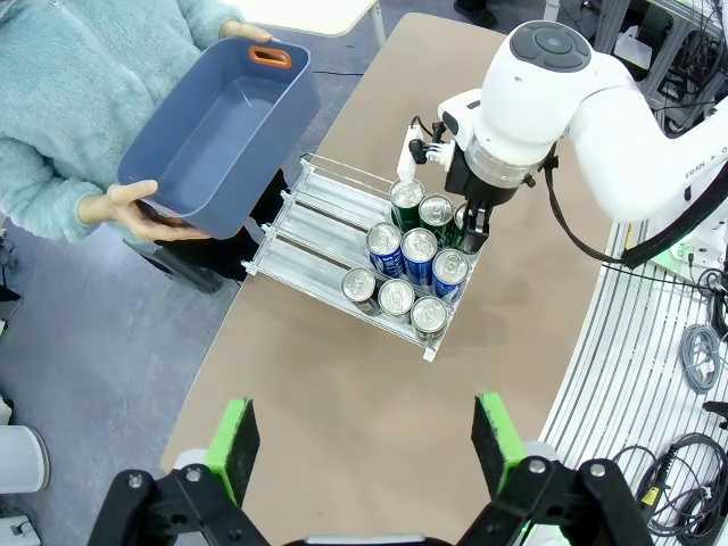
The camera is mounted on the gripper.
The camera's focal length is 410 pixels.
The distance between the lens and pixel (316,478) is 64cm.
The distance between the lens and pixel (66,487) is 155cm.
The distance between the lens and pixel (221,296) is 172cm.
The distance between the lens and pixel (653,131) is 29cm.
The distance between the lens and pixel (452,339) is 67cm.
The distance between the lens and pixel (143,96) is 52cm.
